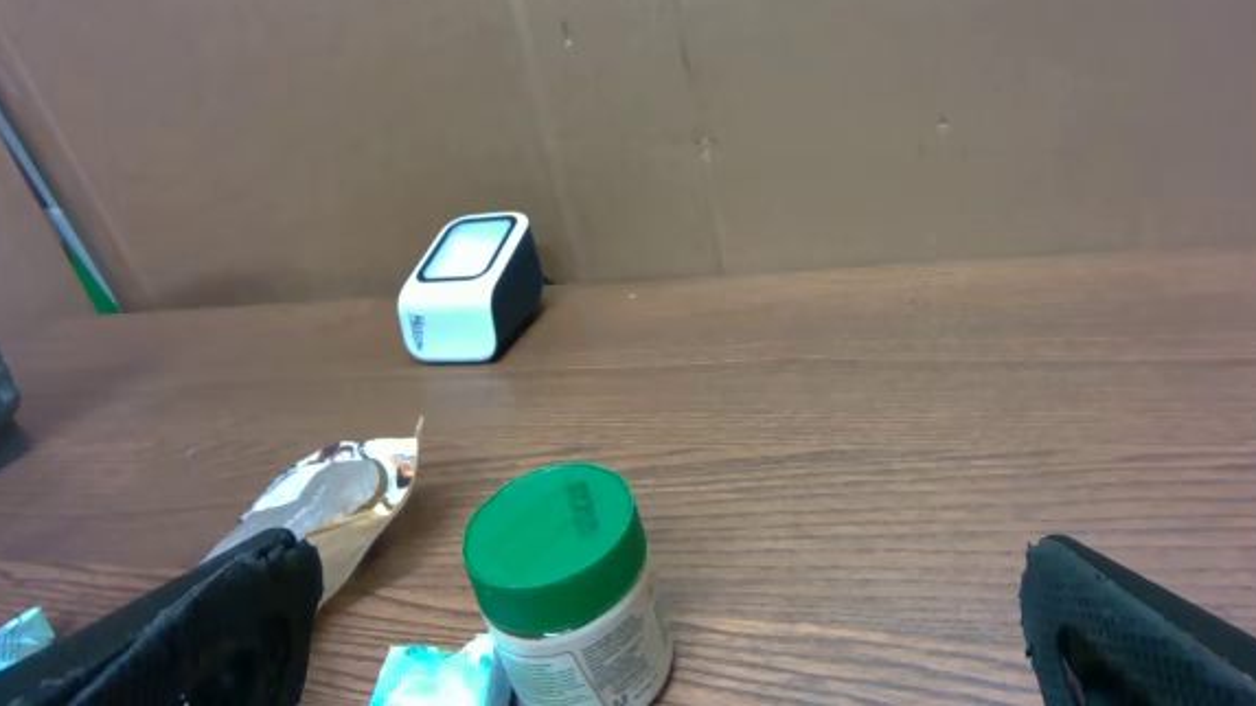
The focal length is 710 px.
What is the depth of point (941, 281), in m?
0.570
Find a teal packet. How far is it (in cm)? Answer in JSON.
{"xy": [454, 674], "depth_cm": 27.7}
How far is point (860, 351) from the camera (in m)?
0.495
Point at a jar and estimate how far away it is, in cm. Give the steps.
Pixel: (555, 538)
Opposite edges: (483, 615), (650, 571)
Size in the image = √((650 − 483)² + (615 − 571)²) = 173 px
Actual size ≈ 6.1 cm
Distance = focal length × actual size / size in the image = 710 × 6.1 / 173 = 25.0 cm
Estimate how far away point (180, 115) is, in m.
0.742
